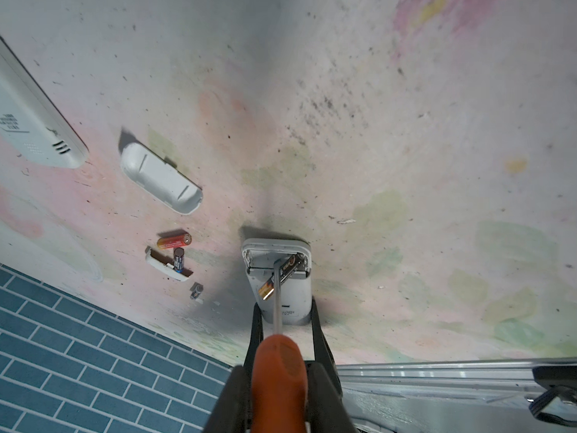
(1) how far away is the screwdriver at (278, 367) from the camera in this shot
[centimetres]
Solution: I'd estimate 8.2 centimeters.
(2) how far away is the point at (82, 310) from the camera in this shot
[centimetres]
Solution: I'd estimate 72.0 centimeters.
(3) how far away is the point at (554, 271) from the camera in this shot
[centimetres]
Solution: I'd estimate 15.4 centimeters.
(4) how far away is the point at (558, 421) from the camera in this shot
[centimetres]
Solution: I'd estimate 23.0 centimeters.
